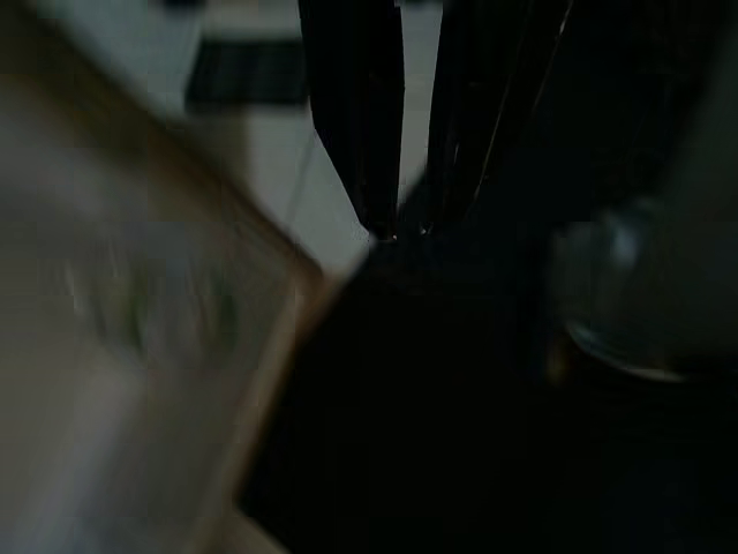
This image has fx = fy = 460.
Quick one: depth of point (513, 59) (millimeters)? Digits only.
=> 65
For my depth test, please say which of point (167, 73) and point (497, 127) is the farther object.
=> point (167, 73)
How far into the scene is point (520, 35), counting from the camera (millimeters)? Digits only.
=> 62
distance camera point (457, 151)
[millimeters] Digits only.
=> 79
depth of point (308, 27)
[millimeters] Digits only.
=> 67
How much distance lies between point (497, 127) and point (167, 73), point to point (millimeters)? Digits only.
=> 941
